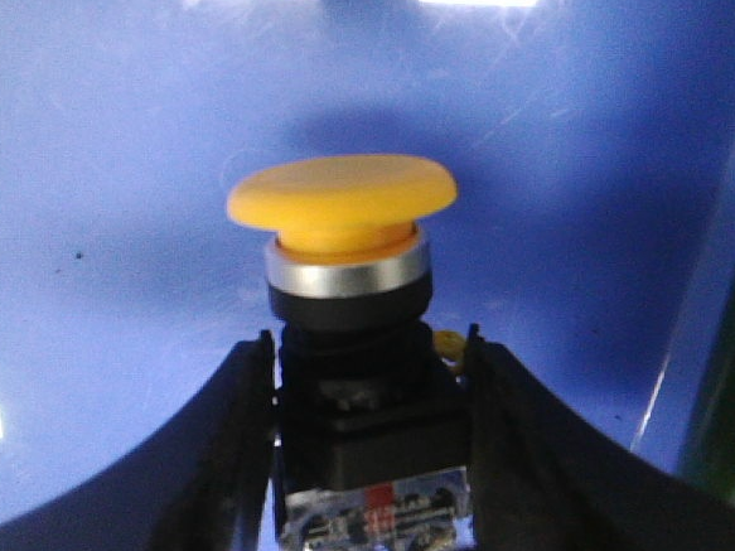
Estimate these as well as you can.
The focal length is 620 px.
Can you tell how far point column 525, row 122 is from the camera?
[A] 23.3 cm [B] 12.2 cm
[B]
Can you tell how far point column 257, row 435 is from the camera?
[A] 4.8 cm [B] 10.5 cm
[B]
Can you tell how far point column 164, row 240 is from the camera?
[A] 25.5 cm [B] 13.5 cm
[B]
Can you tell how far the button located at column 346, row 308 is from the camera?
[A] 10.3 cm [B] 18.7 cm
[A]
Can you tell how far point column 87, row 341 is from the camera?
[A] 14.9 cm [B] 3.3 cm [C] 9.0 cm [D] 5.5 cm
[A]
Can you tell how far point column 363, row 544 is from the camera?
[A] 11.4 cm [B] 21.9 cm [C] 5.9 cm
[A]
